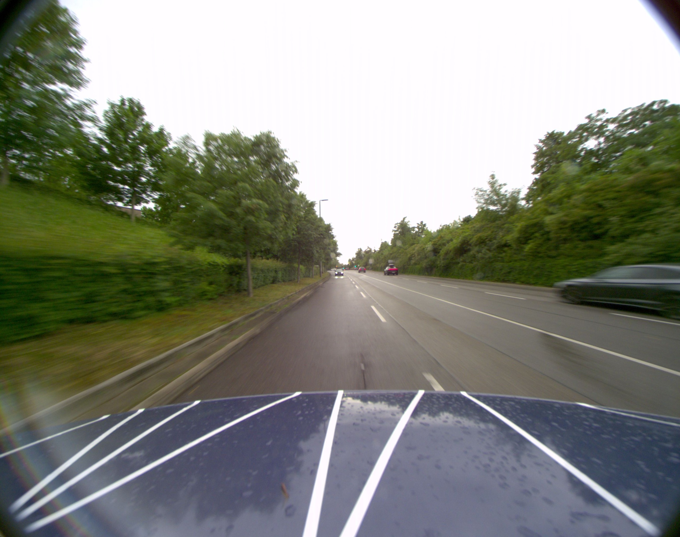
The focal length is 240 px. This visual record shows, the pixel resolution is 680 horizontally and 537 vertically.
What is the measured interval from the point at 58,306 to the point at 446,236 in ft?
108

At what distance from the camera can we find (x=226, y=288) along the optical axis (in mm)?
8815

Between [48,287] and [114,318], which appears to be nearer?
[48,287]

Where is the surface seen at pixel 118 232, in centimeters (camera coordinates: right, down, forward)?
(-1225, -211, 1315)

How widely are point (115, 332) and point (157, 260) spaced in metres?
1.73

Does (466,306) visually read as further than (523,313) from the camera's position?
Yes

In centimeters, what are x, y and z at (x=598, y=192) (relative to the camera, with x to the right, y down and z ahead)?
(1285, -394, 1195)

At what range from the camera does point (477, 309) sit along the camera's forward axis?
902cm

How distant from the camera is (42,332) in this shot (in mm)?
3328

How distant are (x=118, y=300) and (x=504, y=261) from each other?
21.5 m

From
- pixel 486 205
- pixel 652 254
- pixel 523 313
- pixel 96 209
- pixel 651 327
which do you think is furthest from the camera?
pixel 486 205

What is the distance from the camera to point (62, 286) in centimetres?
362

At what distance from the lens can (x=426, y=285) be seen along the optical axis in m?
20.0

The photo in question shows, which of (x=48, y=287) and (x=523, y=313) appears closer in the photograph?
(x=48, y=287)

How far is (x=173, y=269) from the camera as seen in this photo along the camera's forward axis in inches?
227

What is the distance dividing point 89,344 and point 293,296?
850cm

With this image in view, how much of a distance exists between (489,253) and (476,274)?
2.50 meters

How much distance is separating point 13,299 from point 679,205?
60.8ft

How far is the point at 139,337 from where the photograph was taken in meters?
4.48

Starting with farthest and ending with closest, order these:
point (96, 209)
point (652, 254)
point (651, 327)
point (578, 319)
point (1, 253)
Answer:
point (96, 209) > point (652, 254) > point (578, 319) > point (651, 327) > point (1, 253)

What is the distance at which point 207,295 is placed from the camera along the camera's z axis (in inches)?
302

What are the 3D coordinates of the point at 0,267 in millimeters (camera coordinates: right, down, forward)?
(-4132, -43, 2892)

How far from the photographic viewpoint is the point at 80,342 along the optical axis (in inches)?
150
